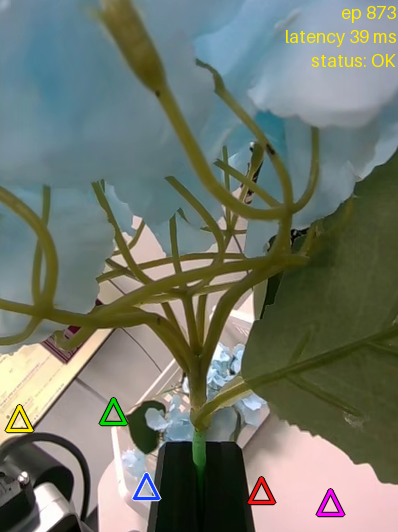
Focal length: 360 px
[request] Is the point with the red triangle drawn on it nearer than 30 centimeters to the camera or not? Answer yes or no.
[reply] no
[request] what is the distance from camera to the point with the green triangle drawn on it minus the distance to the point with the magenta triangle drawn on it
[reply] 179.8 centimeters more distance.
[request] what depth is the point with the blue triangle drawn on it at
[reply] 59.4 centimeters or so.
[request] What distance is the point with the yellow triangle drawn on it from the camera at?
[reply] The depth is 170.6 centimeters.
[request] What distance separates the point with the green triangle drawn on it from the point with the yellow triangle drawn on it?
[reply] The distance is about 63.6 centimeters.
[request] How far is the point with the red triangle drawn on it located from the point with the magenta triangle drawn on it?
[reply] Just about 11.9 centimeters.
